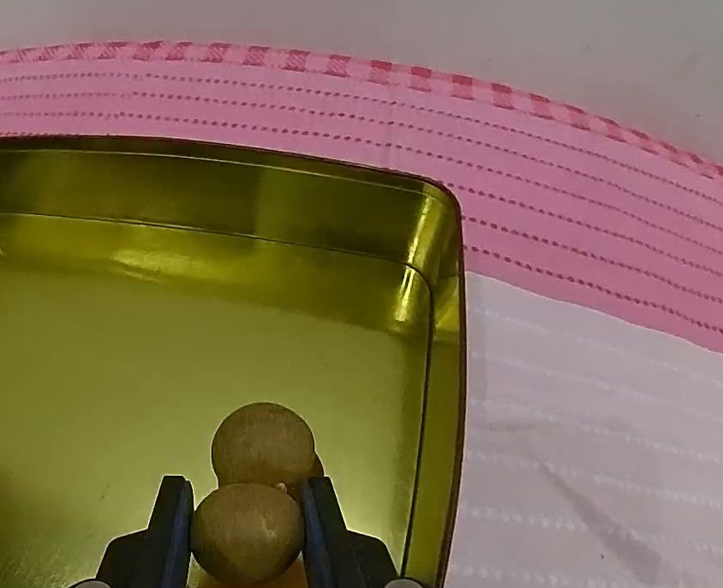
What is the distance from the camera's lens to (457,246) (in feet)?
0.538

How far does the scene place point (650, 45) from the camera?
274 millimetres

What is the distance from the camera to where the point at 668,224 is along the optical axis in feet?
0.890

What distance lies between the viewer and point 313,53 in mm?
314

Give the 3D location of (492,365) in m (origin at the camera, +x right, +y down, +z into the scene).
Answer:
(0.051, 0.026, 0.201)

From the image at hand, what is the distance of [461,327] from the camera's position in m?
0.146

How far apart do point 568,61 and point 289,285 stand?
9.30 inches

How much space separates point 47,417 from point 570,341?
0.688ft

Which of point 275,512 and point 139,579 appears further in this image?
point 275,512

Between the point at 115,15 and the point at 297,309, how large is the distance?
0.849 feet

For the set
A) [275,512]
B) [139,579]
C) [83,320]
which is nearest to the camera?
[139,579]

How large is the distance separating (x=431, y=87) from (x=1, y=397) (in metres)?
0.283

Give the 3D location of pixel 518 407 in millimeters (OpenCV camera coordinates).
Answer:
(61, 41, 192)

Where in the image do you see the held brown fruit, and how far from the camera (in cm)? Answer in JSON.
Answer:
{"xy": [246, 531], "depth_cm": 9.8}

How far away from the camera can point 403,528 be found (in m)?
0.159

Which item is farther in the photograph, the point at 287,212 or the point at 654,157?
the point at 654,157

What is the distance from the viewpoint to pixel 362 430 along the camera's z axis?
0.582 feet

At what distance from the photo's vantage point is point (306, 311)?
0.203m
